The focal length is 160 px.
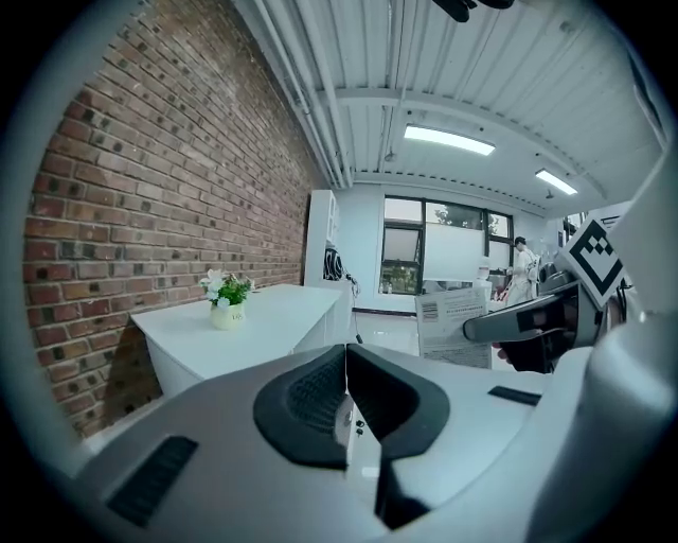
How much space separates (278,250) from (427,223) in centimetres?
306.8

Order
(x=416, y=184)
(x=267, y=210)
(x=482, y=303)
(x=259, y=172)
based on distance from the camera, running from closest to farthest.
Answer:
(x=482, y=303)
(x=259, y=172)
(x=267, y=210)
(x=416, y=184)

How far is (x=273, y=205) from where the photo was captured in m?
1.232

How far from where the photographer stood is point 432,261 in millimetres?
3149

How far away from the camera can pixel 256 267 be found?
3.653ft

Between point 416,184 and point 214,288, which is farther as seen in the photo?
point 416,184

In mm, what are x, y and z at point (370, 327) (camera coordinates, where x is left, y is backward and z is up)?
(-466, -2475, -919)

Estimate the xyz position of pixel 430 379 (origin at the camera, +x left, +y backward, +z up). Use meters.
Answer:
(-0.041, -0.060, -0.050)

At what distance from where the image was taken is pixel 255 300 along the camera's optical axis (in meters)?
0.813

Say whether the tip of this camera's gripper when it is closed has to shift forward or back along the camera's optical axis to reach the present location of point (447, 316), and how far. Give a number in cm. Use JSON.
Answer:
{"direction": "forward", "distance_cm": 6.0}

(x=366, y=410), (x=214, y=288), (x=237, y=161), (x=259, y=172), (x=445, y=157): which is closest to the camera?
(x=366, y=410)

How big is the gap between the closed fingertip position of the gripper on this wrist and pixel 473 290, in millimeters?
164

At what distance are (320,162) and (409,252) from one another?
94.62 inches

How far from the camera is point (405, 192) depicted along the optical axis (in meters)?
3.020

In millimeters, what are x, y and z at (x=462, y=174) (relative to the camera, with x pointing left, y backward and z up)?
(-2417, -2472, 1912)

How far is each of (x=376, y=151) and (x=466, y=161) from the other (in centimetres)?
163.3

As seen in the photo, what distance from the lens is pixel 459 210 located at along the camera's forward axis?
3.043 m

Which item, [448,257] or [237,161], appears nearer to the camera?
[237,161]

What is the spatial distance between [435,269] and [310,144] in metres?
3.233

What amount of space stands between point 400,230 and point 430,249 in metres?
0.761

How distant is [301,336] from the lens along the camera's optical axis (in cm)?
48.0

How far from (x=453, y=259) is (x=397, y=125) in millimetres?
2831

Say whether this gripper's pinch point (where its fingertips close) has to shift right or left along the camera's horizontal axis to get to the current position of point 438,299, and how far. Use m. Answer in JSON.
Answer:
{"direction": "right", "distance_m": 0.114}

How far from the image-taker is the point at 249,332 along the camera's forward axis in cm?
45.0

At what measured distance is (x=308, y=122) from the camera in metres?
1.340

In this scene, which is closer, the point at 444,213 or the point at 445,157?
the point at 445,157

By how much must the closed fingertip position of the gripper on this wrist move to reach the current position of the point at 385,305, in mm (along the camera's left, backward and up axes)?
(-877, -3025, -672)
